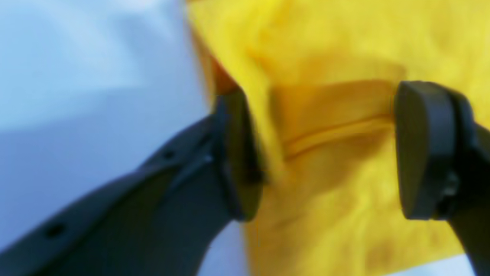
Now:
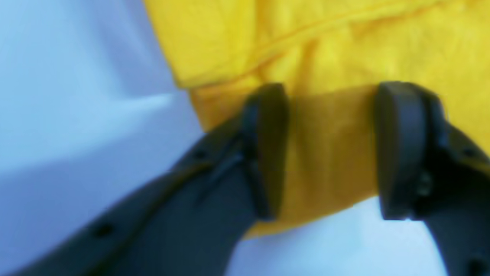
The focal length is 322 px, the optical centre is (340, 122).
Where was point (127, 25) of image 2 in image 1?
hidden
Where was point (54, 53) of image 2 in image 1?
[113, 158]
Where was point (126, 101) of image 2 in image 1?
hidden
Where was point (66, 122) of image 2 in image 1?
hidden
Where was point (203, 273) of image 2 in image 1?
on the gripper
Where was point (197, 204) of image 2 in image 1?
on the gripper
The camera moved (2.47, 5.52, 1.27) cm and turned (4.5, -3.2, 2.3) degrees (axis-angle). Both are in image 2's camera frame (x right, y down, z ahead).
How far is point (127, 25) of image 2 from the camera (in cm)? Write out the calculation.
Same point in image 1: hidden, so can't triangulate
Estimated depth: about 12.0 cm
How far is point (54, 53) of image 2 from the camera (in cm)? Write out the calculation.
Same point in image 1: (113, 158)
Lens distortion: small
With the camera's turn undone = (113, 158) rotated by (-4.5, 3.2, -2.3) degrees = (138, 191)
Disparity in y = 191 - 53 = 138 px
Pixels from centre = 191 - 122 = 69 px
Depth = (focal length * move down - pixels from centre * move ahead) / disparity = (322 * 5.52 - 69 * 1.27) / 138 = (1777.44 - 87.63) / 138 = 1689.81 / 138 = 12.2 cm
